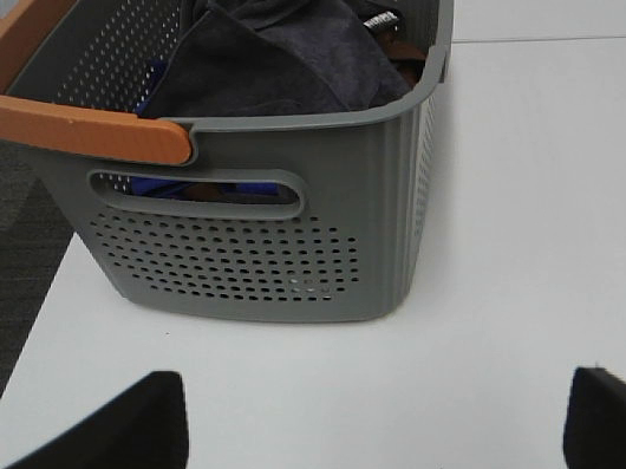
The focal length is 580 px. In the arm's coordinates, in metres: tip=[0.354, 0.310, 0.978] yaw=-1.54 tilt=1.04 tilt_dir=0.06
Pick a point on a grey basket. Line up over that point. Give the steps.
Grey basket: pixel (260, 260)
Where the gripper would land: below the image
Offset right in the image ≈ -0.077 m
Offset up in the image ≈ 0.182 m
Image right, in the arm's axes = (cos(yaw), sin(yaw)) = (cos(-1.54), sin(-1.54)) = (0.031, -1.000)
Image up, in the arm's axes = (-sin(yaw), cos(yaw)) = (1.000, 0.031)
Move = offset right × image right + offset up × image up = -0.077 × (0.031, -1.000) + 0.182 × (1.000, 0.031) = (0.180, 0.083) m
Goal = tip + move = (0.354, 0.310) + (0.180, 0.083) = (0.534, 0.393) m
Distance to move = √(0.180² + 0.083²) = 0.198 m
Already lined up (within 0.02 m)? 0.198 ≥ 0.02, so no
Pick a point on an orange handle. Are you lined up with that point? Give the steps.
Orange handle: pixel (96, 128)
Where the gripper would land: below the image
Offset right in the image ≈ -0.140 m
Offset up in the image ≈ 0.180 m
Image right, in the arm's axes = (cos(yaw), sin(yaw)) = (cos(-1.54), sin(-1.54)) = (0.031, -1.000)
Image up, in the arm's axes = (-sin(yaw), cos(yaw)) = (1.000, 0.031)
Move = offset right × image right + offset up × image up = -0.140 × (0.031, -1.000) + 0.180 × (1.000, 0.031) = (0.176, 0.146) m
Goal = tip + move = (0.354, 0.310) + (0.176, 0.146) = (0.530, 0.456) m
Distance to move = √(0.176² + 0.146²) = 0.229 m
Lined up (within 0.02 m)? 0.229 ≥ 0.02, so no
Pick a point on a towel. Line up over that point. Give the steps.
Towel: pixel (285, 58)
Where the gripper would land: below the image
Offset right in the image ≈ -0.074 m
Offset up in the image ≈ 0.361 m
Image right, in the arm's axes = (cos(yaw), sin(yaw)) = (cos(-1.54), sin(-1.54)) = (0.031, -1.000)
Image up, in the arm's axes = (-sin(yaw), cos(yaw)) = (1.000, 0.031)
Move = offset right × image right + offset up × image up = -0.074 × (0.031, -1.000) + 0.361 × (1.000, 0.031) = (0.359, 0.085) m
Goal = tip + move = (0.354, 0.310) + (0.359, 0.085) = (0.713, 0.395) m
Distance to move = √(0.359² + 0.085²) = 0.369 m
Already lined up (within 0.02 m)? 0.369 ≥ 0.02, so no
